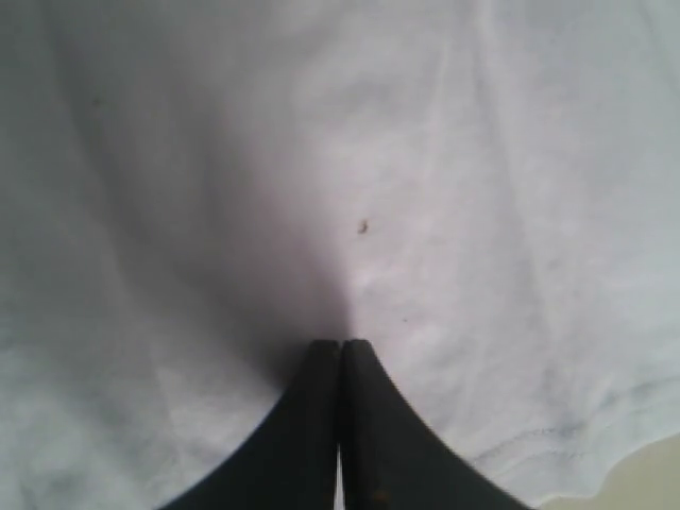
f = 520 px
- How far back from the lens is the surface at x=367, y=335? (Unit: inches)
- 5.2 in
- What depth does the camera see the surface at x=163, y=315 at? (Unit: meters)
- 0.110 m
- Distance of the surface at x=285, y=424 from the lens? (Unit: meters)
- 0.081 m
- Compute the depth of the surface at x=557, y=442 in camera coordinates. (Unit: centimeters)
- 16.8 cm
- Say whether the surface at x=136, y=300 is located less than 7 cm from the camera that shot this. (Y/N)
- N
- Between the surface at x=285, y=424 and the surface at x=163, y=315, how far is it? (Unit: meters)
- 0.042 m
